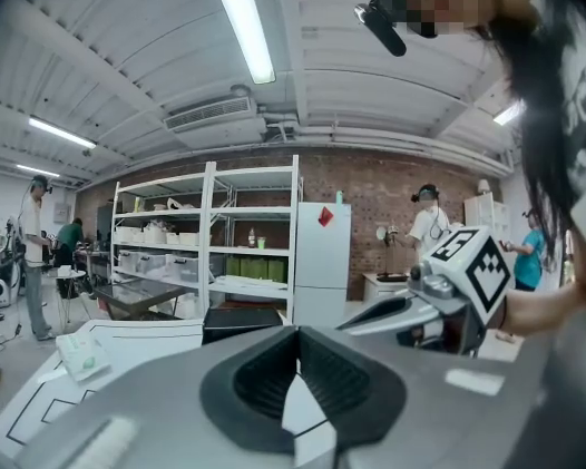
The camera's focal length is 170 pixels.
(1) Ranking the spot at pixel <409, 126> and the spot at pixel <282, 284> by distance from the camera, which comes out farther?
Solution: The spot at pixel <409, 126>.
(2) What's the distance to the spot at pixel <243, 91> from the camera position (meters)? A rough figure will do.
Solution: Approx. 1.3 meters.
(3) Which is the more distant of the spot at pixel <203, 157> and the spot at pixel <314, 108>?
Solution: The spot at pixel <203, 157>.
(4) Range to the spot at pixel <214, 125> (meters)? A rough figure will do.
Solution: Approx. 1.9 meters.
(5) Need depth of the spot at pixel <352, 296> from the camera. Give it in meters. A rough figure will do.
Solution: Approx. 2.2 meters.
